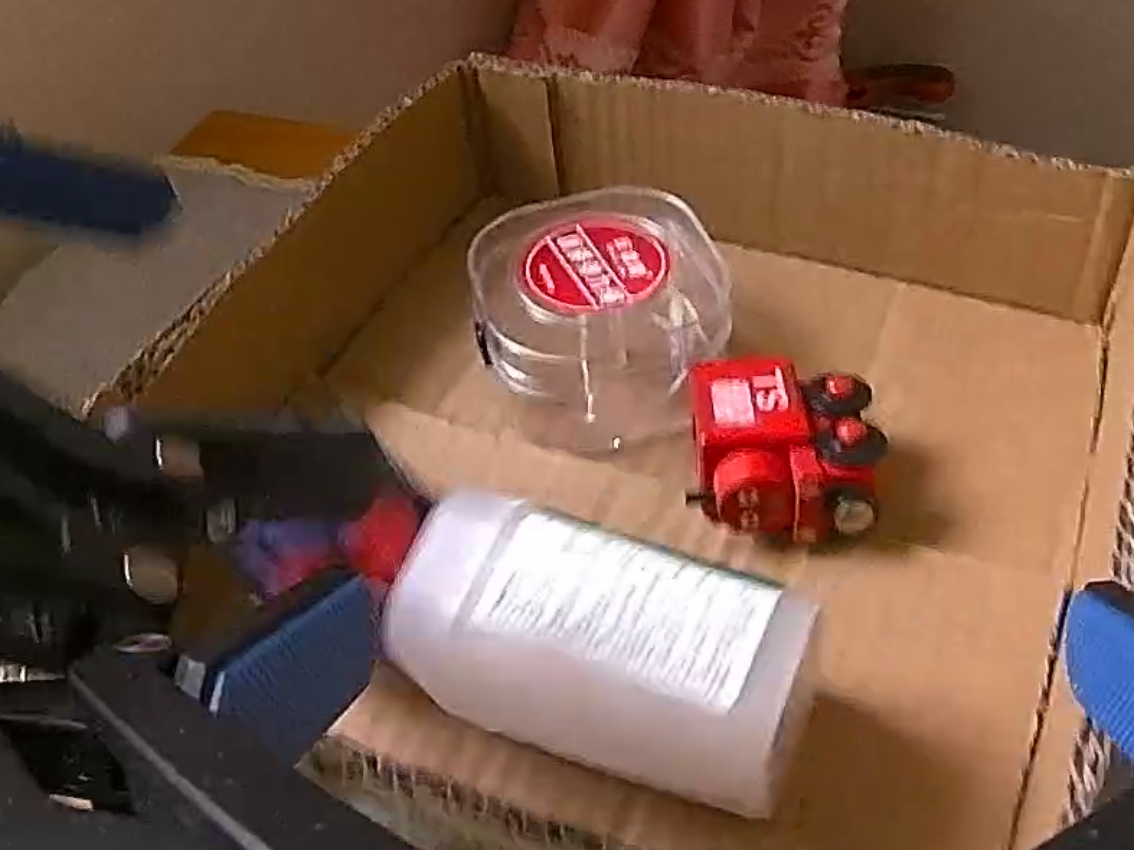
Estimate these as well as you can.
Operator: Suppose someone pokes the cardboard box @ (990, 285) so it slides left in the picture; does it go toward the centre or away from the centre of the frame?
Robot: Toward the centre.
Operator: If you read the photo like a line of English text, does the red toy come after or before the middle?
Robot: After.
